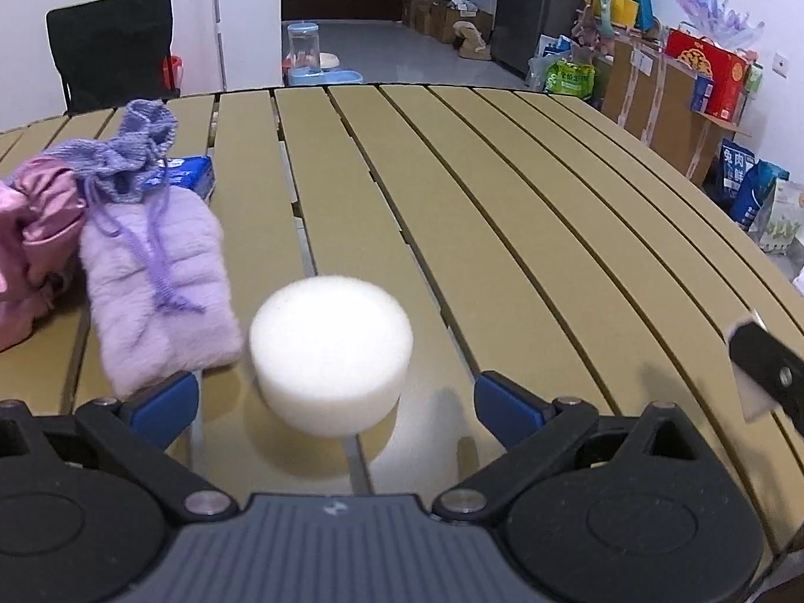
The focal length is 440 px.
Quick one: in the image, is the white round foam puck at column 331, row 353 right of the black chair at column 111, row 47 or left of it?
right
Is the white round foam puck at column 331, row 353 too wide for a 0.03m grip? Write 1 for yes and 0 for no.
1
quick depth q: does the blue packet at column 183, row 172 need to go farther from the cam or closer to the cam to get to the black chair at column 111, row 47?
farther
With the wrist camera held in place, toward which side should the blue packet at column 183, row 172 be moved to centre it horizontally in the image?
right
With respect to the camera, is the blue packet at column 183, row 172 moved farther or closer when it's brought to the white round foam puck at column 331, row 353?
closer
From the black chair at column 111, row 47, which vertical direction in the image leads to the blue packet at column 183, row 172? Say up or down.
down
